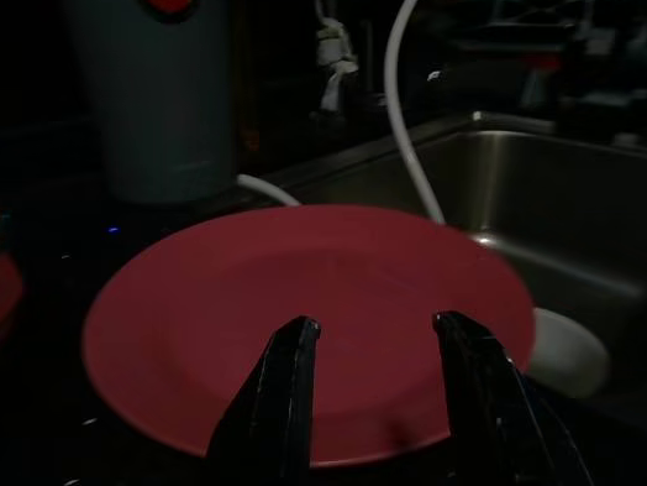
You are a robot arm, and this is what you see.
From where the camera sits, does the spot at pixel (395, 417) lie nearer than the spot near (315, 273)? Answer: yes
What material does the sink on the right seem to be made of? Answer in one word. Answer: Metal
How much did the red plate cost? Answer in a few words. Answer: Can't tell from the photo.
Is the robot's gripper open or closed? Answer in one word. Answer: Open
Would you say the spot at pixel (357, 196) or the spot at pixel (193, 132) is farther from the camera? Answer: the spot at pixel (357, 196)
